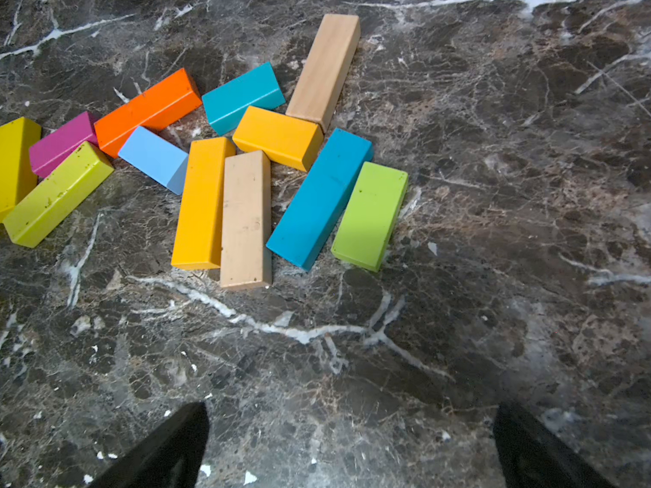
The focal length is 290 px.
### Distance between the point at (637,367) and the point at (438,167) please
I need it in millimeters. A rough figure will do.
Approximately 145 mm

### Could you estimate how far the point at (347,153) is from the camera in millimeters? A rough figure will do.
Approximately 193 mm

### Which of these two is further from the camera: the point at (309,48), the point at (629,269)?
The point at (309,48)

